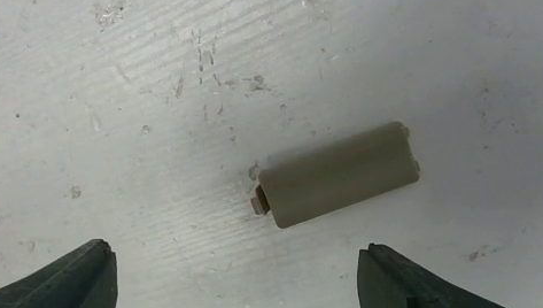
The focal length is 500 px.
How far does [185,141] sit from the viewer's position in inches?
7.70

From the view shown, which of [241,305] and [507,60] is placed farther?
[241,305]

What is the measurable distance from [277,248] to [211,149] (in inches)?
1.89

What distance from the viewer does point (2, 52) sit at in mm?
196

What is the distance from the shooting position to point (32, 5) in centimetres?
19.0

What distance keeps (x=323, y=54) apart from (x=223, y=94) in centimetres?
4.0

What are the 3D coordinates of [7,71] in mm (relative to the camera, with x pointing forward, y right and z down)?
(198, -107, -33)

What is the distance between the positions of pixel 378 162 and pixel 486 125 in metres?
0.039

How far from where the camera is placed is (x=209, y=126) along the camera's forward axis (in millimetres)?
193

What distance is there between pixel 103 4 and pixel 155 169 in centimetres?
6.5

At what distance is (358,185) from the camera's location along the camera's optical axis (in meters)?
0.185

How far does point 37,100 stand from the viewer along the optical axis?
199mm

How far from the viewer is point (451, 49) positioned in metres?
0.175

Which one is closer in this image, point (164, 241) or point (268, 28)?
point (268, 28)

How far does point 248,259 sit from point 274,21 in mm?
94

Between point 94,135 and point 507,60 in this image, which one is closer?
point 507,60

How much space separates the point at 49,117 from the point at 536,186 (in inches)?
7.41

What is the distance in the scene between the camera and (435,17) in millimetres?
174

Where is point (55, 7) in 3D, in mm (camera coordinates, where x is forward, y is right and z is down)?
(189, -82, -56)

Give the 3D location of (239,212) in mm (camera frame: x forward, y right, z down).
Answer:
(200, -13, 24)

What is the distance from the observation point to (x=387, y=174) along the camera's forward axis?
184 millimetres
